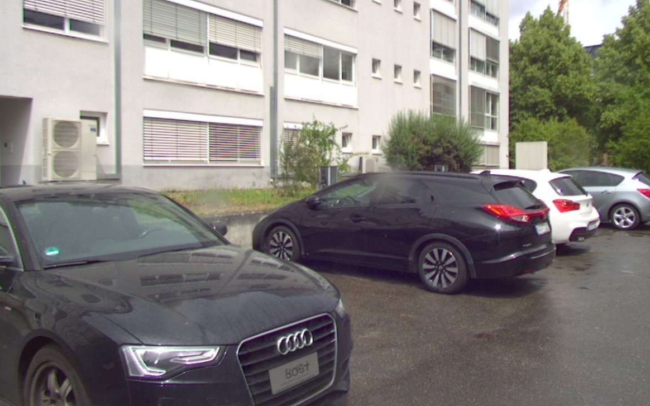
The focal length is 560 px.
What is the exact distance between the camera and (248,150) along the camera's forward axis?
21007 millimetres

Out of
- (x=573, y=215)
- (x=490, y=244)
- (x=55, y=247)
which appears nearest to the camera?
(x=55, y=247)

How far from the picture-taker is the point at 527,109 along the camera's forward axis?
134 feet

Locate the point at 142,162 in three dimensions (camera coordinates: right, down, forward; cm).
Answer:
(-467, -101, 1447)

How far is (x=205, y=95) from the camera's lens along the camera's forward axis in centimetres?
1584

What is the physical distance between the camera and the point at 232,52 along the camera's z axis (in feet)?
61.8

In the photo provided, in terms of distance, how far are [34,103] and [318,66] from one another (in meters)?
10.2

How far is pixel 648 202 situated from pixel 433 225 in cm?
864

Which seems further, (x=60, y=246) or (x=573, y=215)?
(x=573, y=215)

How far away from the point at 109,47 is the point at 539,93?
111 ft

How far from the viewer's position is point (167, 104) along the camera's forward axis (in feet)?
48.9

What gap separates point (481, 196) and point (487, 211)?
250 mm

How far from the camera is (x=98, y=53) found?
1328 cm

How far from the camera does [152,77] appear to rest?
47.9ft

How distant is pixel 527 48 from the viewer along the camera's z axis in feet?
137

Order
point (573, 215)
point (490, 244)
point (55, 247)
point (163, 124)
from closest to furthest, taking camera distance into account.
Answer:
point (55, 247)
point (490, 244)
point (573, 215)
point (163, 124)

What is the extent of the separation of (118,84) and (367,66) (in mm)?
11103

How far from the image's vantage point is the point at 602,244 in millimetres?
10553

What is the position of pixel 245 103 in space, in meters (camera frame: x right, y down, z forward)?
(-2.43, -2.96, 17.01)

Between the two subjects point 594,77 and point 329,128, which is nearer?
point 329,128

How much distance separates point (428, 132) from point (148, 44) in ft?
28.0

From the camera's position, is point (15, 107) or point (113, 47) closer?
point (15, 107)

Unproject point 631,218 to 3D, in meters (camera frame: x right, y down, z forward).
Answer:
(7.31, 0.35, 12.98)
